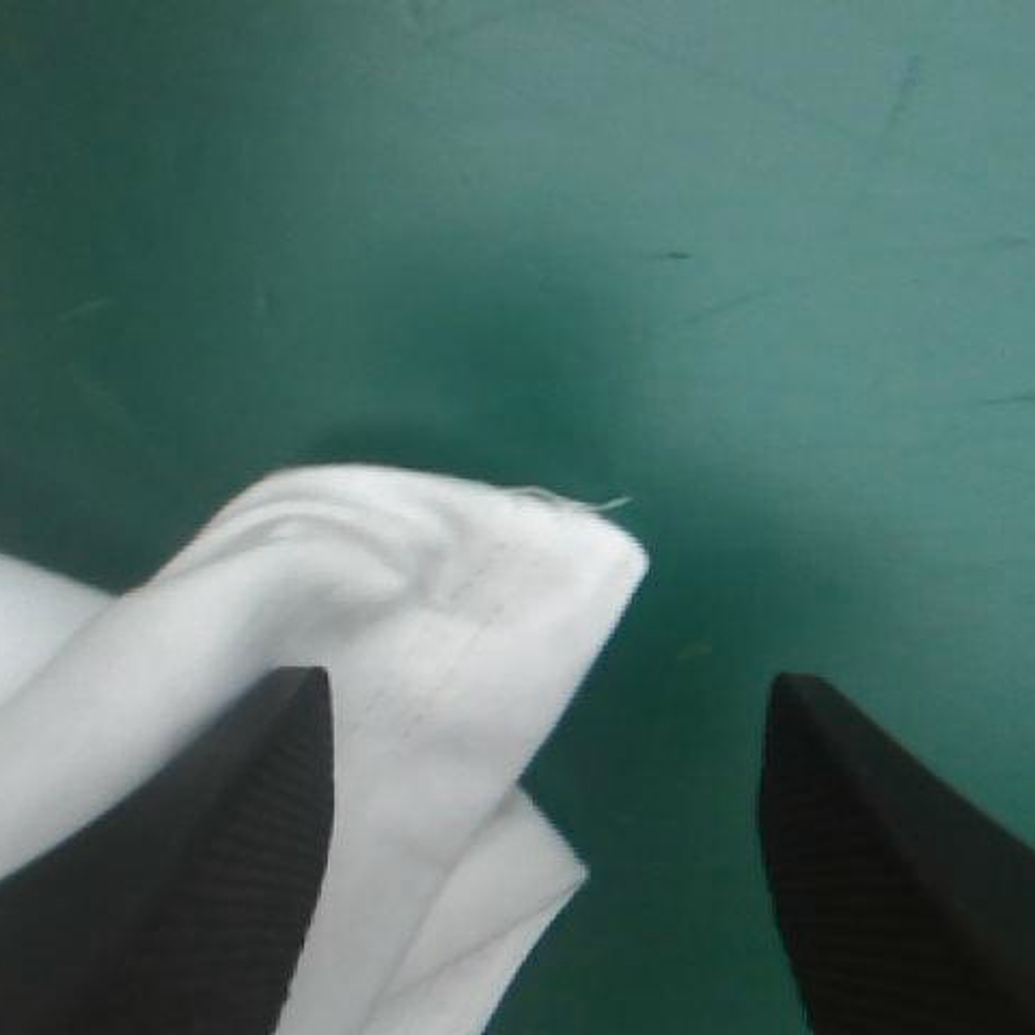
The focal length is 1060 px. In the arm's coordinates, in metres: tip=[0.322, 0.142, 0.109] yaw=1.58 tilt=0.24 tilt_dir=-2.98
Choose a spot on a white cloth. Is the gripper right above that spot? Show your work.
White cloth: pixel (432, 882)
Where the gripper would land: (550, 705)
Offset right in the picture ≈ -0.015 m
Offset up in the picture ≈ -0.023 m
Picture right, in the arm's axes = (cos(yaw), sin(yaw)) = (cos(1.58), sin(1.58)) = (-0.009, 1.000)
Picture up, in the arm's axes = (-sin(yaw), cos(yaw)) = (-1.000, -0.009)
Move = offset right * picture right + offset up * picture up = -0.015 * (-0.009, 1.000) + (-0.023) * (-1.000, -0.009) = (0.023, -0.015) m
Goal = tip + move = (0.322, 0.142) + (0.023, -0.015) = (0.345, 0.127) m
Length of the move = sqrt(0.023^2 + (-0.015)^2) = 0.027 m
Lined up (within 0.02 m)? 0.027 >= 0.02, so no
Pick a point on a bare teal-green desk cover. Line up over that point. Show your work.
Bare teal-green desk cover: pixel (844, 281)
Where the gripper would land: (550, 705)
Offset right in the picture ≈ 0.038 m
Offset up in the picture ≈ 0.055 m
Picture right, in the arm's axes = (cos(yaw), sin(yaw)) = (cos(1.58), sin(1.58)) = (-0.009, 1.000)
Picture up, in the arm's axes = (-sin(yaw), cos(yaw)) = (-1.000, -0.009)
Move = offset right * picture right + offset up * picture up = 0.038 * (-0.009, 1.000) + 0.055 * (-1.000, -0.009) = (-0.055, 0.038) m
Goal = tip + move = (0.322, 0.142) + (-0.055, 0.038) = (0.267, 0.180) m
Length of the move = sqrt((-0.055)^2 + 0.038^2) = 0.067 m
Lined up before the move (within 0.02 m)? 0.067 >= 0.02, so no
